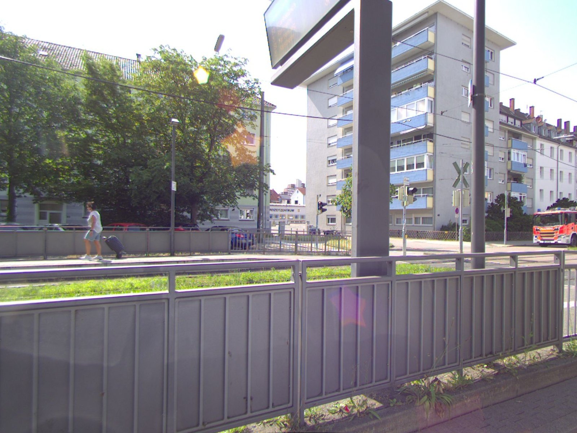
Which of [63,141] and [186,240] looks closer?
[186,240]

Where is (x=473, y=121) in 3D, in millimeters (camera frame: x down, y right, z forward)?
(-805, 1626, 3041)

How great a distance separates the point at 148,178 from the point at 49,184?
15.7ft

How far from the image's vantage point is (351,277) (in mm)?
8835

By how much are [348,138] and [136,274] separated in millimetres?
8826

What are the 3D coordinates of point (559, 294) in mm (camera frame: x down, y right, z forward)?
(1391, 5029, 6302)

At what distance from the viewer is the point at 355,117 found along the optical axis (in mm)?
2516

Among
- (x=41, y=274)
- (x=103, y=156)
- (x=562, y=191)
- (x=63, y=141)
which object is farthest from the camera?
(x=562, y=191)

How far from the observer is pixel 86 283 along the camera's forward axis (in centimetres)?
796

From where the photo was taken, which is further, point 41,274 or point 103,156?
point 103,156

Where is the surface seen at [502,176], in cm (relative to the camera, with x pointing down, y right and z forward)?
(-494, 2797, 4492)

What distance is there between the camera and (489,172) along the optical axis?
4126cm

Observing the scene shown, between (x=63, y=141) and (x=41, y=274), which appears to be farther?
(x=63, y=141)

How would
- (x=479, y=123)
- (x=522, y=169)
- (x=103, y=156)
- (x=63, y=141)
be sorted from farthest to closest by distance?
1. (x=522, y=169)
2. (x=63, y=141)
3. (x=103, y=156)
4. (x=479, y=123)

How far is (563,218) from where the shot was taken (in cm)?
2336

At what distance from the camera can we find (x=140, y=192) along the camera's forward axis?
20.4m

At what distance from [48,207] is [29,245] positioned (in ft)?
85.5

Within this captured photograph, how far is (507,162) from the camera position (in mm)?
44805

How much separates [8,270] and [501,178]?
50.3 meters

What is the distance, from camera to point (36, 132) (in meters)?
22.4

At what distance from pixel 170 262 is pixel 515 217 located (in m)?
37.8

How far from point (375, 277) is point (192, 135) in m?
16.1

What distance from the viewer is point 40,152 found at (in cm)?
1992
